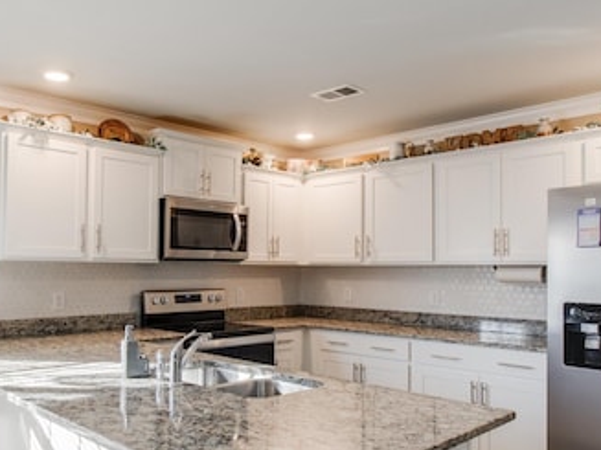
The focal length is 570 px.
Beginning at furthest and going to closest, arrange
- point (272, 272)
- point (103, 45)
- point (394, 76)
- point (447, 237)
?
point (272, 272) > point (447, 237) > point (394, 76) > point (103, 45)

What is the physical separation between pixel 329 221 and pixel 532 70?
6.41 feet

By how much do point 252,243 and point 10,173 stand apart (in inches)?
78.1

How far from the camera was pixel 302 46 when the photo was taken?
296 centimetres

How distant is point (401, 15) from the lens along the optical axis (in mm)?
2641

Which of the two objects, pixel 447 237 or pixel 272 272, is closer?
pixel 447 237

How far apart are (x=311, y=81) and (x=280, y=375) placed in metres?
1.92

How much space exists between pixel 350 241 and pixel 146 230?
1.68 metres

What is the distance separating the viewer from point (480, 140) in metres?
4.19

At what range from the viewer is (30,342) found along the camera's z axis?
3.13 metres

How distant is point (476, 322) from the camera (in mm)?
4238

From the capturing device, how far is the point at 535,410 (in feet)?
11.1

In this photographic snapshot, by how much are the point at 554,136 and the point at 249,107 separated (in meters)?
1.94

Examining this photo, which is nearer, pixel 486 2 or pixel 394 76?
pixel 486 2

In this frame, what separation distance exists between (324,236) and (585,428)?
98.6 inches

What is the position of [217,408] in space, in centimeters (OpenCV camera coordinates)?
(-26, 57, 170)

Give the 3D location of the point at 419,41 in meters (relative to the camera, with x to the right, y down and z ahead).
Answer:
(0.56, -0.87, 2.93)

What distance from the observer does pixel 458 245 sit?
13.4ft

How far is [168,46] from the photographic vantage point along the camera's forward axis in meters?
2.90

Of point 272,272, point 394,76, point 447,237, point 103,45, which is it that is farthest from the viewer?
point 272,272

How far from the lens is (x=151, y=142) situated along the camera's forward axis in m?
4.04

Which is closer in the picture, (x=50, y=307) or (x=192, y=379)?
(x=192, y=379)

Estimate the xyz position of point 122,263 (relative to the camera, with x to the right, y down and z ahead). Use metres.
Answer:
(-1.30, 0.28, 4.00)
